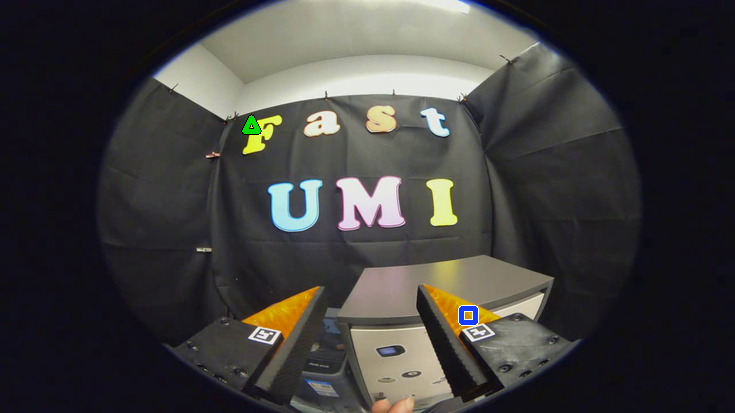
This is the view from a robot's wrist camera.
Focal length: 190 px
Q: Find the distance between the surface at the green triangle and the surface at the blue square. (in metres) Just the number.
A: 1.564
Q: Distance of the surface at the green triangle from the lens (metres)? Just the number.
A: 1.020
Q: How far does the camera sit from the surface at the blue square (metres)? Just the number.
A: 0.088
